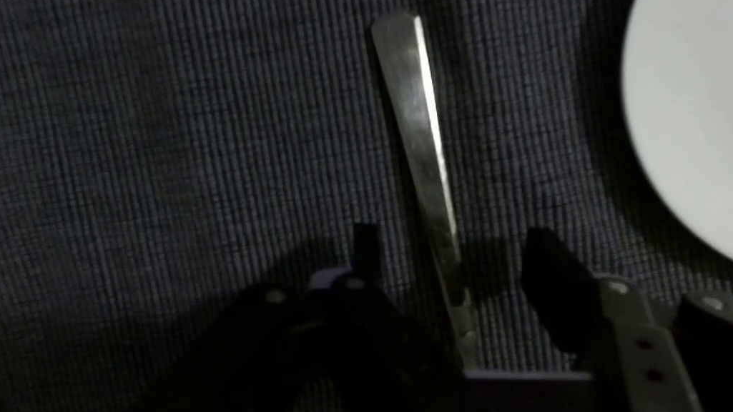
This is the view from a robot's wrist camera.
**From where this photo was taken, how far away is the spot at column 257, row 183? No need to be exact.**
About 7 inches.

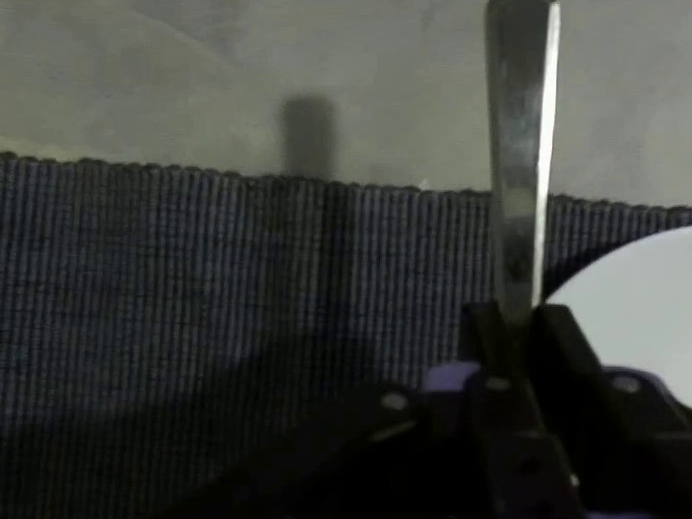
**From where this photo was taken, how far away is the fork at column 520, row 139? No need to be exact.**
About 6 inches.

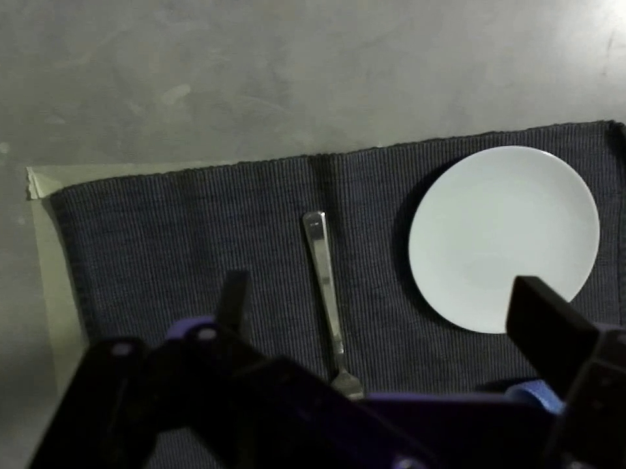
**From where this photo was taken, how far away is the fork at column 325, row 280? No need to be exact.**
About 14 inches.

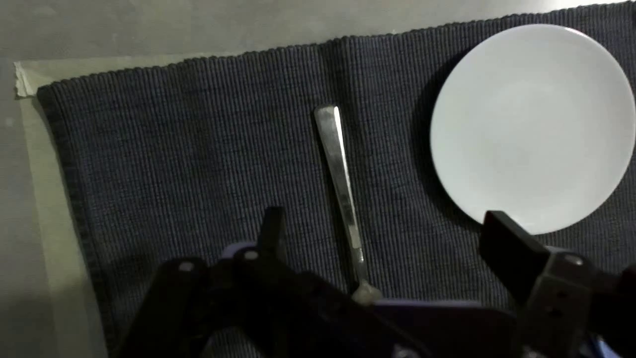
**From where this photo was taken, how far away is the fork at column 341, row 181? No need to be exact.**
About 10 inches.

